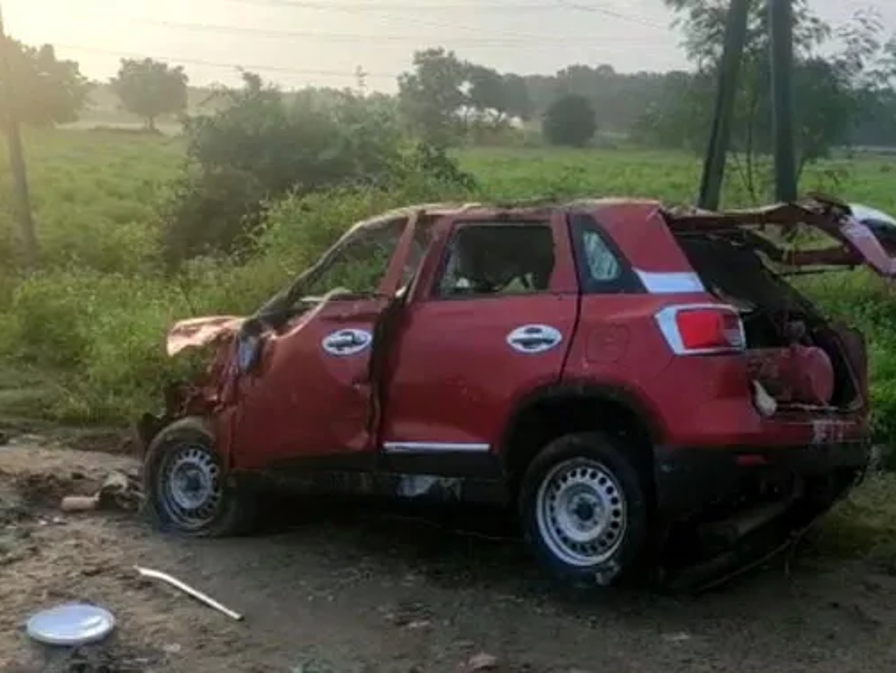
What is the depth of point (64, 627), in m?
6.109
